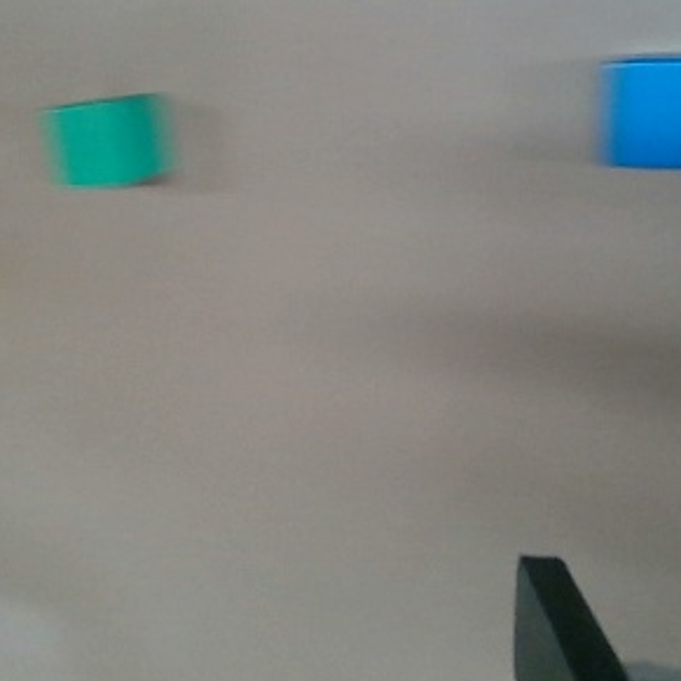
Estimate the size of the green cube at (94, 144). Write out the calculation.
True span ~ 7.2 cm
Edge pixels: (50, 150), (169, 135)
Span in pixels = sqrt((169 - 50)**2 + (150 - 135)**2) = 120 px
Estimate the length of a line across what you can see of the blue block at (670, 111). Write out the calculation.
True span ~ 5.0 cm
Edge pixels: (670, 57), (670, 167)
Span in pixels = 167 - 57 = 110 px
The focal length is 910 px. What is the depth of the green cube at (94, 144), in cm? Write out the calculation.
Depth = focal length * true span / span in pixels = 910 * 7.2 / 120 = 54.6 cm
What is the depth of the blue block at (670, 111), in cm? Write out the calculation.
Depth = focal length * true span / span in pixels = 910 * 5.0 / 110 = 41.4 cm
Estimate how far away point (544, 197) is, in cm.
48.6
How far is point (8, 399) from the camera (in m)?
0.681
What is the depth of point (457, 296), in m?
0.520
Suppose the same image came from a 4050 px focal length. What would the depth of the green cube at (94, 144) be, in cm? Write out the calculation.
Depth = focal length * true span / span in pixels = 4050 * 7.2 / 120 = 243.0 cm
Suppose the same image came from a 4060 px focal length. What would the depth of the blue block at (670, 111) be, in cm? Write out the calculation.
Depth = focal length * true span / span in pixels = 4060 * 5.0 / 110 = 184.5 cm
